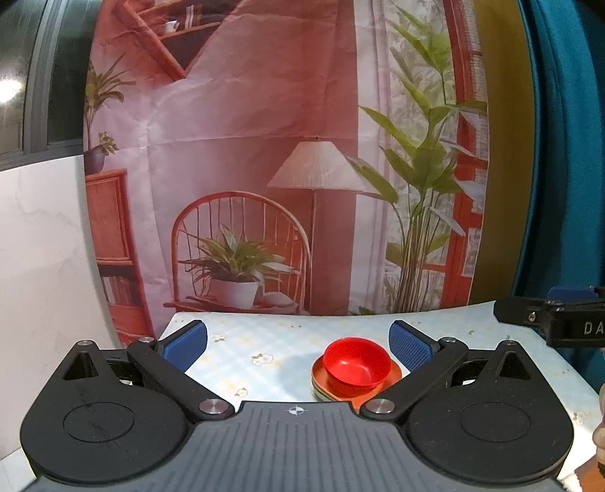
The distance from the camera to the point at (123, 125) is 0.627 m.
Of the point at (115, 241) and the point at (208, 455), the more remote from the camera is the point at (115, 241).
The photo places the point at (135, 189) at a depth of 0.683 m.
